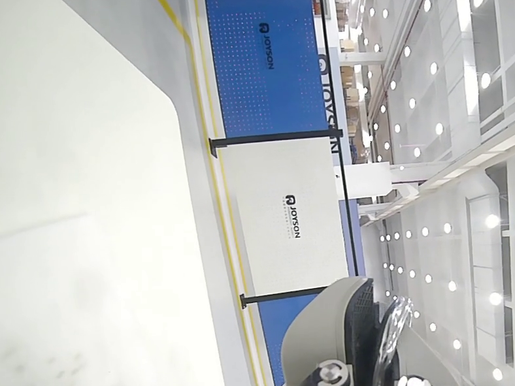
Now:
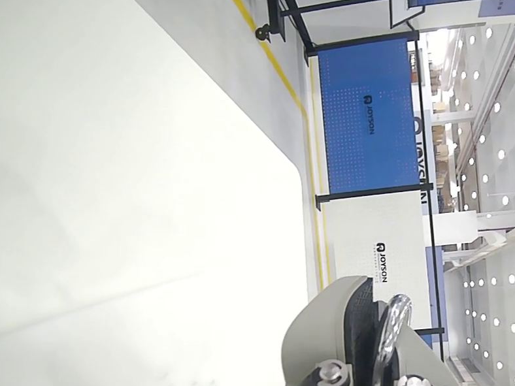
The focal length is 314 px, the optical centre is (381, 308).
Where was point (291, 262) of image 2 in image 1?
[173, 214]
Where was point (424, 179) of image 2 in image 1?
[333, 126]
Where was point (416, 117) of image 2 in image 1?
[321, 54]
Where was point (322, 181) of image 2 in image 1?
[216, 123]
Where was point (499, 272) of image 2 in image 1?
[413, 225]
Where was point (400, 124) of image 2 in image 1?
[303, 60]
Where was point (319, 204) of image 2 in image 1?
[215, 150]
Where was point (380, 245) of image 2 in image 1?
[289, 197]
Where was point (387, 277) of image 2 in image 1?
[300, 232]
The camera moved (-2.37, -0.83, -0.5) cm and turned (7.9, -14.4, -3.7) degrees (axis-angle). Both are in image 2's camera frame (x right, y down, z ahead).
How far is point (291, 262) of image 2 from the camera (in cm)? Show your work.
In image 1: (173, 214)
Lens distortion: too large to triangulate
Estimated depth ≈ 54.6 cm
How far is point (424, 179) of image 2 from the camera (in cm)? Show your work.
In image 1: (333, 126)
Lens distortion: small
Without the rotation = (333, 126) rotated by (-7.9, 14.4, 3.7) degrees = (423, 180)
Shift in x = 423 − 424 = -1 px, too small to triangulate
Estimated depth ≈ 294.6 cm
